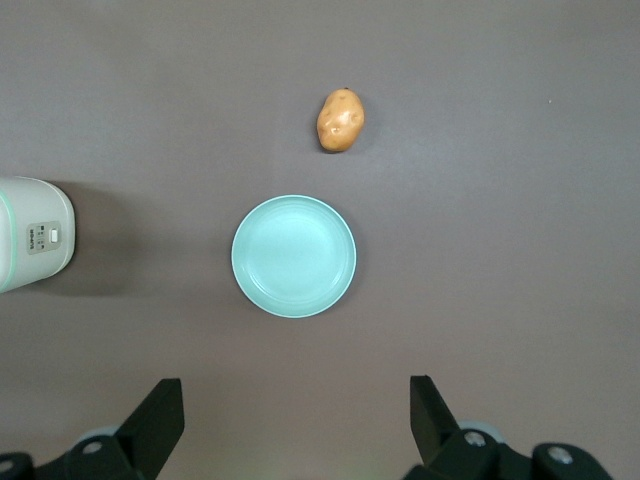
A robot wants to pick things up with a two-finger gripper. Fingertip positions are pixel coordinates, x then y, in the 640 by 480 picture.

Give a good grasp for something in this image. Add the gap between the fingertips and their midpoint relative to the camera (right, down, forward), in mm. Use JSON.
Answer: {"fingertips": [[315, 108], [365, 135]], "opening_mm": 86, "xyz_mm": [24, -178, 579]}

